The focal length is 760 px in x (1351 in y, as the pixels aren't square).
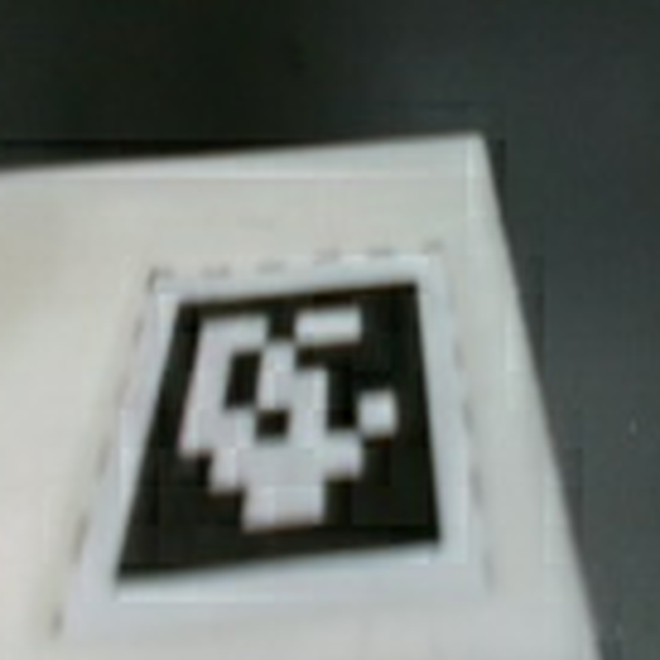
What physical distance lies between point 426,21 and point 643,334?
5.8cm

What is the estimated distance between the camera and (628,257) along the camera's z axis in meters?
0.15

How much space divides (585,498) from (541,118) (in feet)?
0.16

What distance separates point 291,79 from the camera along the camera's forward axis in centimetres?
13.7

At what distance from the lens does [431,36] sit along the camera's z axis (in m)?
0.14

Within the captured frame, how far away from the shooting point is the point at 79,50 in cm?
13.5

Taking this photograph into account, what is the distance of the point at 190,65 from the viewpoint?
0.14 m

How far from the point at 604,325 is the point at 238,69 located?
7.7cm

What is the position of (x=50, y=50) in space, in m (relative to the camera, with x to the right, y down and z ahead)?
(-0.048, -0.027, 0.135)

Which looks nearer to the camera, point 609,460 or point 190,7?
point 190,7

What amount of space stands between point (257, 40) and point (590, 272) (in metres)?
0.07

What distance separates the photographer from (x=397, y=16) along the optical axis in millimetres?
135

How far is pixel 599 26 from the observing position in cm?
13.6

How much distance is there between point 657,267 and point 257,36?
8.2cm

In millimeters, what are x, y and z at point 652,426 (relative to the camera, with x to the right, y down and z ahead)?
(67, 11, 153)

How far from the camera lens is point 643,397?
5.99 inches

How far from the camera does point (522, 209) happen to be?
0.14 m

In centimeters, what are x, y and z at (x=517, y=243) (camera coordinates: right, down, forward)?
(3.6, -0.9, 14.4)

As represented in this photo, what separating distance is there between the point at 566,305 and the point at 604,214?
0.49 inches
